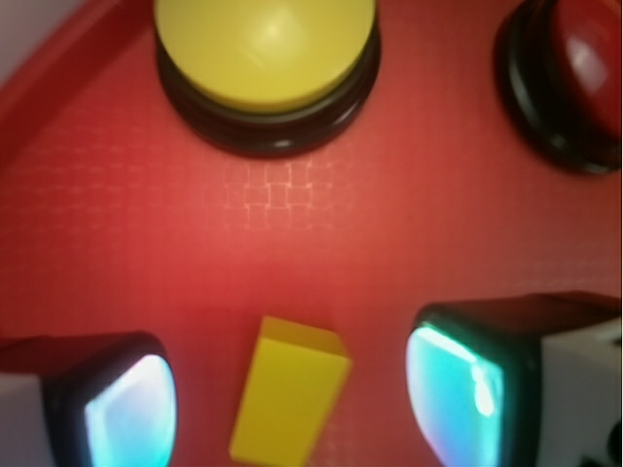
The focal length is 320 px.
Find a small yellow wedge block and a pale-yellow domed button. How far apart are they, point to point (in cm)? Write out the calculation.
Small yellow wedge block: at (299, 370), depth ≈ 10.5 cm
Pale-yellow domed button: at (258, 55), depth ≈ 9.7 cm
Difference across the image ≈ 10.1 cm
Depth difference = 10.5 − 9.7 = 0.8 cm
Distance = √(difference across the image² + depth difference²) = √(10.1² + 0.8²) = 10.1 cm
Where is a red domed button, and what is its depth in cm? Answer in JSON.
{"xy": [585, 24], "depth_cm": 10.0}
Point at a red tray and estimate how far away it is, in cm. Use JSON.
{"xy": [134, 226], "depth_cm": 12.6}
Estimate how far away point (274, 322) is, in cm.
12.2
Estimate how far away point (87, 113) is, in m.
0.12
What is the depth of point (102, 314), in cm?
12.5
